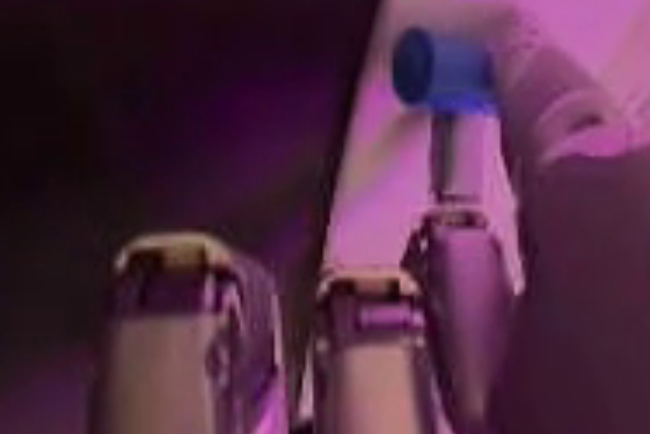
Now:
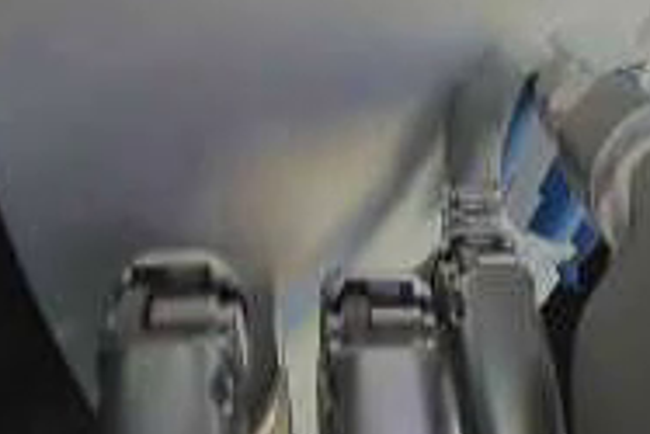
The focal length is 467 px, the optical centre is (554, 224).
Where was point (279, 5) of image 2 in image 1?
out of view
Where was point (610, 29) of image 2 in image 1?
out of view
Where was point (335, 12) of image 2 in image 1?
out of view
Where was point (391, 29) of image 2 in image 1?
out of view
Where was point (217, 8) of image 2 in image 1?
out of view
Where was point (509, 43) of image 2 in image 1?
out of view
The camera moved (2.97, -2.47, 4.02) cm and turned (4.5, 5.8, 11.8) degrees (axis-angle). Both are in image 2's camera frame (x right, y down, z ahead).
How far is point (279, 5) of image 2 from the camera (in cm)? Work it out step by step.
Match in image 1: out of view, so can't triangulate
Estimated depth ≈ 6.4 cm
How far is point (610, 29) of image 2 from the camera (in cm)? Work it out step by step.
Match in image 1: out of view, so can't triangulate
Estimated depth ≈ 17.7 cm
